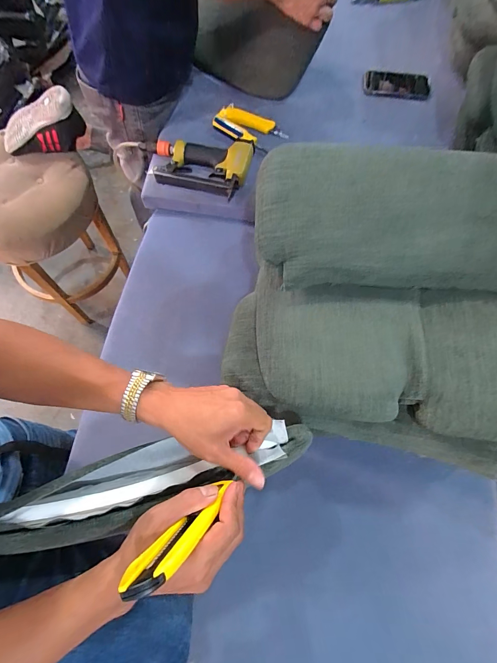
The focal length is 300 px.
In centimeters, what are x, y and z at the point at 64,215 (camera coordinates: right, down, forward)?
(-55.1, -33.4, 90.5)

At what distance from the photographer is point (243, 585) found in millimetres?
454

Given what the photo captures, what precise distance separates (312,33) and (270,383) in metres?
0.758

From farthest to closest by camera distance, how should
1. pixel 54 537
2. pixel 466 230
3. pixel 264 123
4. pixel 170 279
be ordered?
1. pixel 264 123
2. pixel 170 279
3. pixel 466 230
4. pixel 54 537

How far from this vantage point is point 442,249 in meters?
0.453

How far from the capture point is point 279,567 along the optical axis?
46.7 cm

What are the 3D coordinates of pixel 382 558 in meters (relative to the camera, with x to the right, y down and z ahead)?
(0.213, 0.369, 0.467)

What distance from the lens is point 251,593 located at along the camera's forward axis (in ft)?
1.477

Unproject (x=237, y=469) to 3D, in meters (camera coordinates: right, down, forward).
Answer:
(-0.013, 0.145, 0.301)

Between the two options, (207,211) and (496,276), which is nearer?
(496,276)

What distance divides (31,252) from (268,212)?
834 millimetres

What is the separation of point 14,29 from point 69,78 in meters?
0.298

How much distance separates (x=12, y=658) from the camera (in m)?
0.206

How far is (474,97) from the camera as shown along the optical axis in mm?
706

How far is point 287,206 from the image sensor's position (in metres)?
0.436

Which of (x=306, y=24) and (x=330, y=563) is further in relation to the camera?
(x=306, y=24)

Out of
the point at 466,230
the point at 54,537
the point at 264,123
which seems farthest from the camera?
the point at 264,123

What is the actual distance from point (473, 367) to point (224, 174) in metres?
0.574

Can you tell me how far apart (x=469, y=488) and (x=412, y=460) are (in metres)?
0.107

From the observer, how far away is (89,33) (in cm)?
65.8

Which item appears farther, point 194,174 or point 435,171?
point 194,174

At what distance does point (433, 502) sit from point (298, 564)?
25.1 centimetres

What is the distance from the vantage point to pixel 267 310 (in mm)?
452
